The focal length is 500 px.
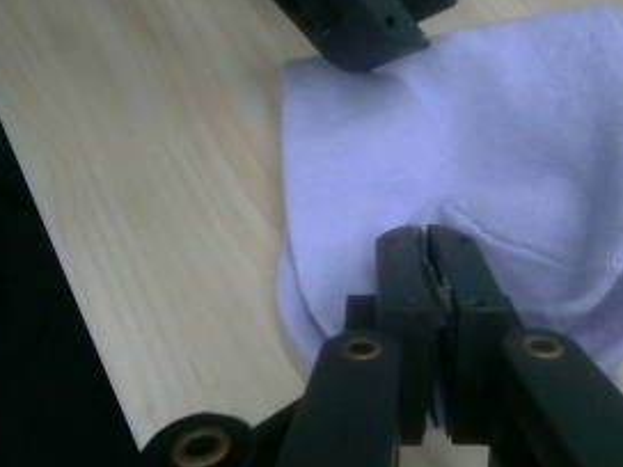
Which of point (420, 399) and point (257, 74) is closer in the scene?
point (420, 399)

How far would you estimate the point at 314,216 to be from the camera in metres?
0.107

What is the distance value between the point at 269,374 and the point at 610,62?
0.101 metres

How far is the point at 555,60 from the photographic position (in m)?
0.098

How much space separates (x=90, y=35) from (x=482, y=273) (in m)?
0.141

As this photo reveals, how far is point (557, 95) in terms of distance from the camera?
9.5cm

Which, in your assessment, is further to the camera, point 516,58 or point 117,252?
point 117,252

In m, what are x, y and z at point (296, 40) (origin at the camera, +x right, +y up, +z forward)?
(-0.004, 0.057, 0.147)

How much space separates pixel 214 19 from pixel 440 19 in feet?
0.222

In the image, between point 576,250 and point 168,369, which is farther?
point 168,369

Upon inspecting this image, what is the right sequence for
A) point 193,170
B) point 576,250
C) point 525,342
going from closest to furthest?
point 525,342 < point 576,250 < point 193,170

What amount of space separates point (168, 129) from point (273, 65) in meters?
0.035

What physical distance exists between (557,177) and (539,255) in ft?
0.054

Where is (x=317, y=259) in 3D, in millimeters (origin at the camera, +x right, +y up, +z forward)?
(2, -6, 105)

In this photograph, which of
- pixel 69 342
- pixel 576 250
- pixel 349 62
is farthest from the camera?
pixel 69 342

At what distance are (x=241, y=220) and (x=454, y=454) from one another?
7.5cm

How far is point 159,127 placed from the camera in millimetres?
144

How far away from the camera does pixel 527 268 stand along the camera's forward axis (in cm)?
8.8

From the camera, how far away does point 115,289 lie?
13.0 centimetres

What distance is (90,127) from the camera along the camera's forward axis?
0.482ft

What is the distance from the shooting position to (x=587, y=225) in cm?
8.5

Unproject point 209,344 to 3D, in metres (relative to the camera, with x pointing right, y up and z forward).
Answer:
(-0.024, -0.026, 0.122)

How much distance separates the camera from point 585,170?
8.8 cm
